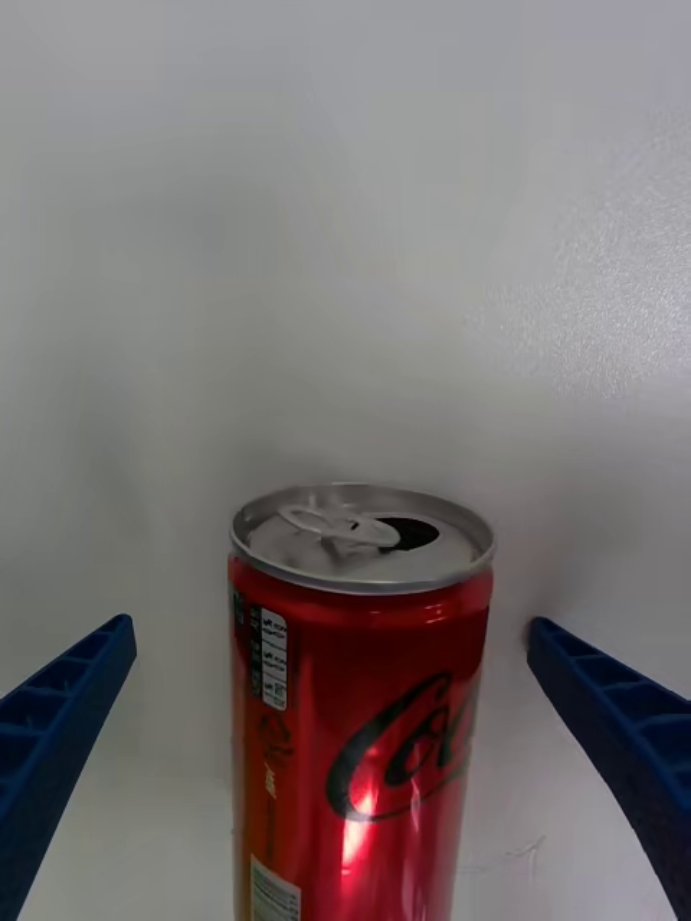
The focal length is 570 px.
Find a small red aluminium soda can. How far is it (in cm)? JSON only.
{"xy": [360, 692], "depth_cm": 9.3}
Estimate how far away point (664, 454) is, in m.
0.124
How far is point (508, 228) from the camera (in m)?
0.118
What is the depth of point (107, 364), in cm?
14.4
